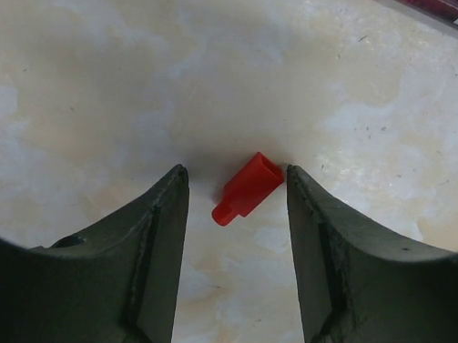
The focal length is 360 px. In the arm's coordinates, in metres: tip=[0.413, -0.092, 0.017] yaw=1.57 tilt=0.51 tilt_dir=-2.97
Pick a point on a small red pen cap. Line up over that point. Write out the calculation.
Small red pen cap: at (255, 182)
Where the gripper would land: (239, 176)
Offset right in the picture ≈ 0.007 m
Offset up in the picture ≈ 0.002 m
Picture right, in the arm's axes = (cos(yaw), sin(yaw)) = (cos(1.57), sin(1.57)) = (0.001, 1.000)
Picture up, in the arm's axes = (-sin(yaw), cos(yaw)) = (-1.000, 0.001)
Move = offset right × picture right + offset up × picture up = 0.007 × (0.001, 1.000) + 0.002 × (-1.000, 0.001) = (-0.002, 0.007) m
Target = tip + move = (0.413, -0.092) + (-0.002, 0.007) = (0.411, -0.085) m
Length of the move = √((-0.002)² + 0.007²) = 0.007 m
Lined up before moving (within 0.02 m)? 0.007 < 0.02, so yes
